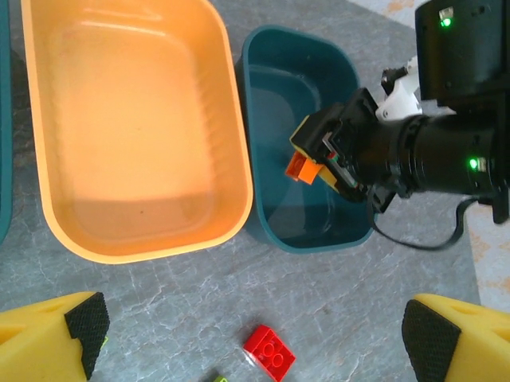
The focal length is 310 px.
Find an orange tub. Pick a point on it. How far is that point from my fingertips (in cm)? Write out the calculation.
Where the fingertips would meet: pixel (255, 307), depth ≈ 9.4 cm
Orange tub: pixel (144, 165), depth ≈ 30.6 cm
Forward = object depth - fingertip depth = 30.6 - 9.4 = 21.2 cm
Right of the fingertips ≈ -10.5 cm
Down from the fingertips ≈ -6.1 cm
Straight-line distance = √(forward² + right² + down²) = √(21.2² + (-10.5)² + (-6.1)²) = 24.4 cm
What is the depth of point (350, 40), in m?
0.496
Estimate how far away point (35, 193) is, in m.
0.262
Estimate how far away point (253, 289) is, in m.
0.345
